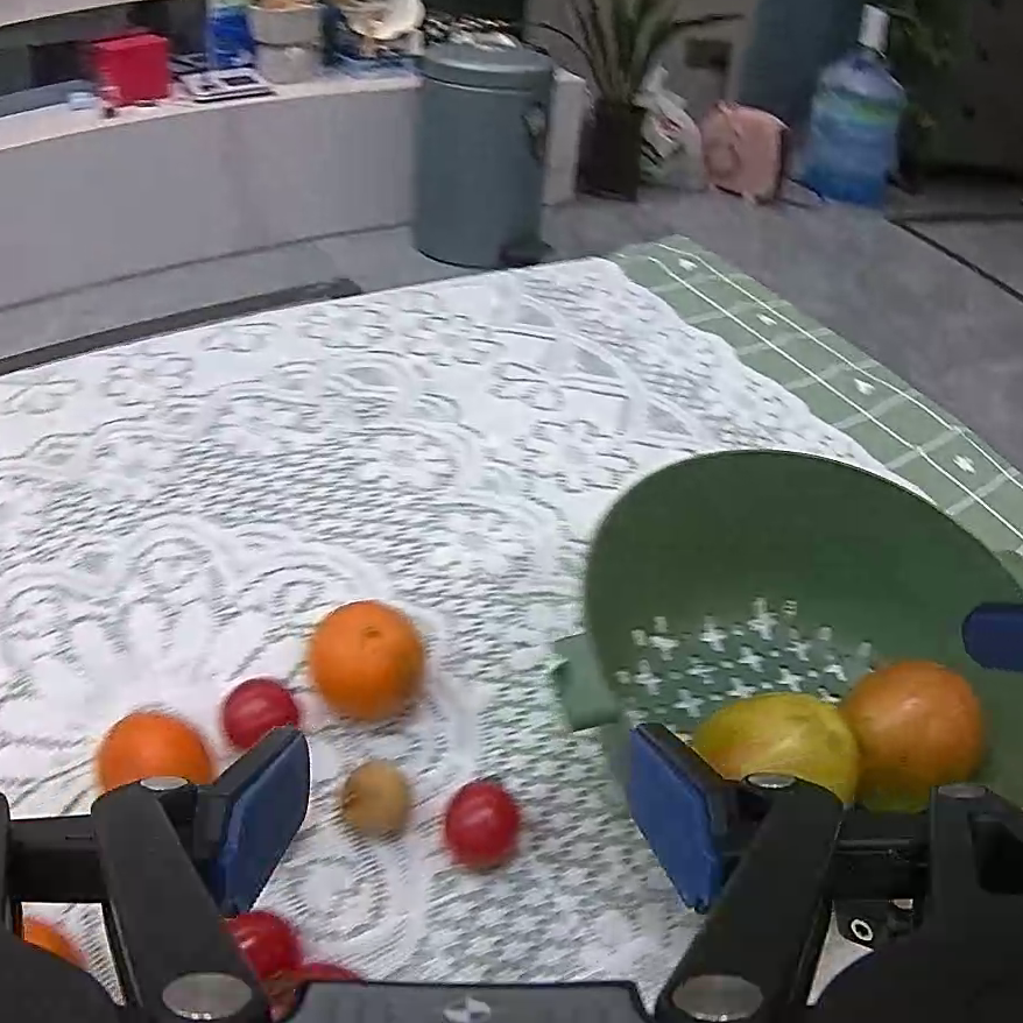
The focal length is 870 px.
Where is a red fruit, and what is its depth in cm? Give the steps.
Location: (484, 818)
Opposite edges: (444, 826), (519, 826)
Size in pixels = 519 - 444 = 75 px
Physical size ~ 2.6 cm
Distance = focal length * physical size / size in pixels = 870 * 2.6 / 75 = 30.2 cm
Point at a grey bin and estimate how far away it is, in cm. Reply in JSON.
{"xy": [484, 108], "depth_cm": 140.0}
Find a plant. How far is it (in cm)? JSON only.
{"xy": [620, 34], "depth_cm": 172.4}
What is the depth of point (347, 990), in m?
0.06
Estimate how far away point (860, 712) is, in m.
0.30
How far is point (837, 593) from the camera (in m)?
0.38
